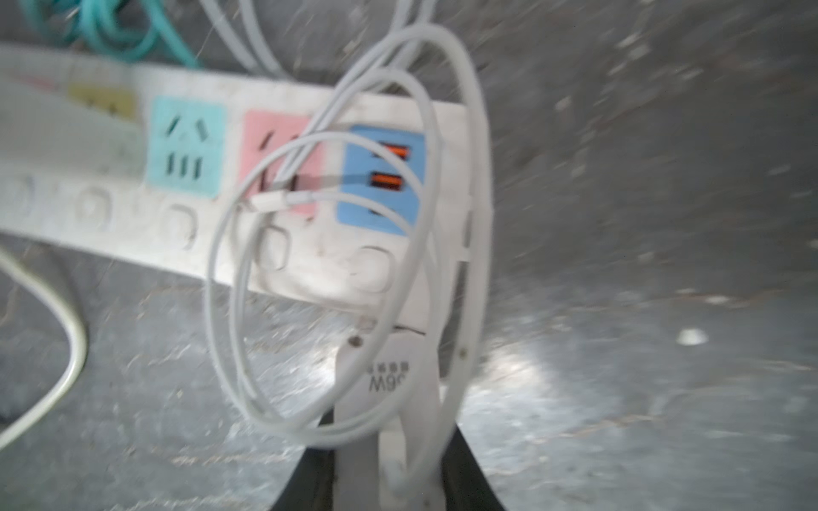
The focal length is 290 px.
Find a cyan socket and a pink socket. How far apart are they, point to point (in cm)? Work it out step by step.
Cyan socket: at (185, 146), depth ≈ 12.9 cm
Pink socket: at (279, 133), depth ≈ 12.0 cm
Gap across the image ≈ 4.6 cm
Depth gap = 12.9 - 12.0 = 0.9 cm
Total distance = √(gap across the image² + depth gap²) = √(4.6² + 0.9²) = 4.7 cm
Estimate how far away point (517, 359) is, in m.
0.132
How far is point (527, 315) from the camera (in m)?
0.129
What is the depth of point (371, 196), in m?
0.112
